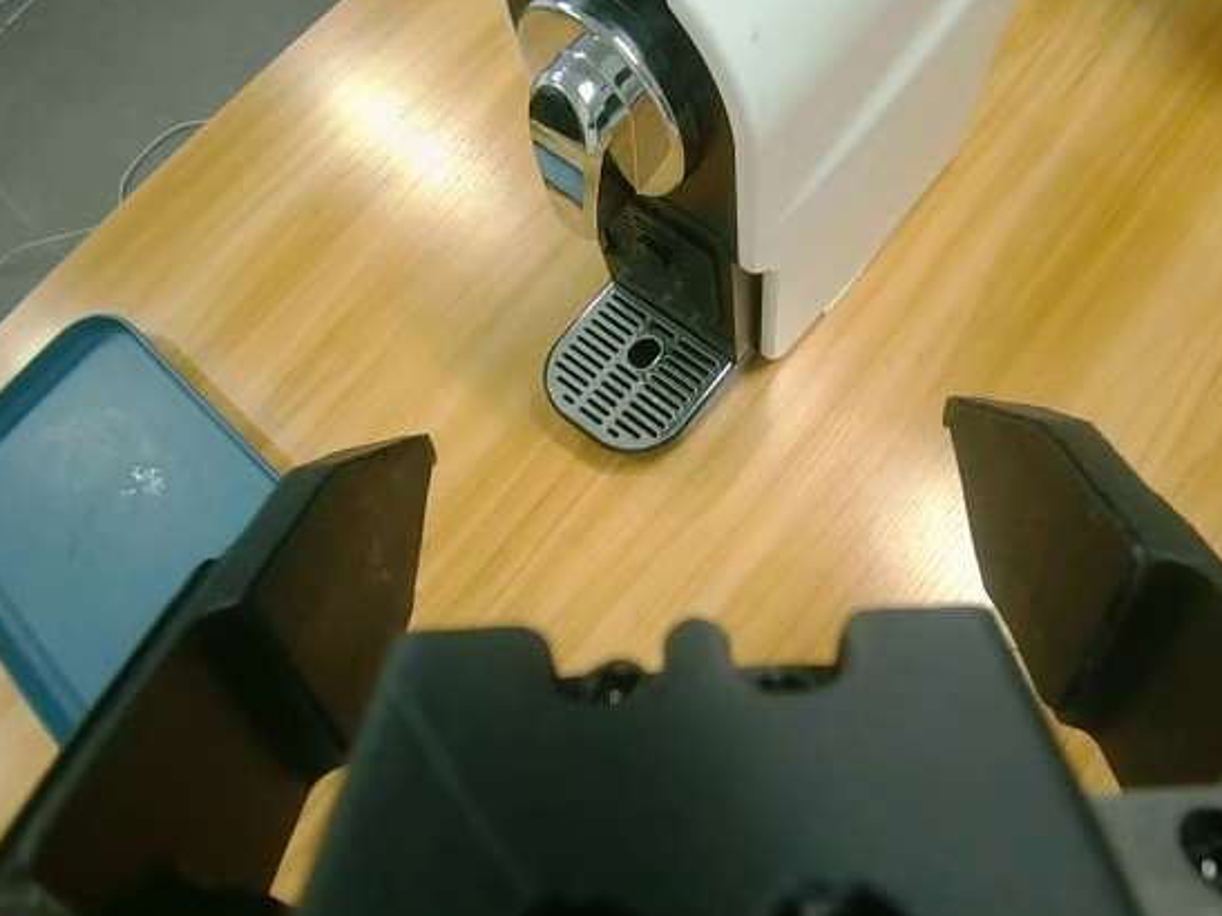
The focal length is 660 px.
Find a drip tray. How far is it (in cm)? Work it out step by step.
Pixel: (631, 376)
Edge pixels: (589, 434), (669, 319)
Span in the image = √((669 − 589)² + (434 − 319)²) = 140 px
True span ≈ 7.4 cm
Distance = focal length × true span ÷ span in the image = 660 × 7.4 ÷ 140 = 34.9 cm
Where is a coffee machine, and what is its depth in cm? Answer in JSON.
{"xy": [753, 74], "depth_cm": 17.4}
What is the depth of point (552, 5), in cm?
18.2
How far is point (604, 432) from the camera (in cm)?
33.3
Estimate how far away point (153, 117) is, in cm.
147.4
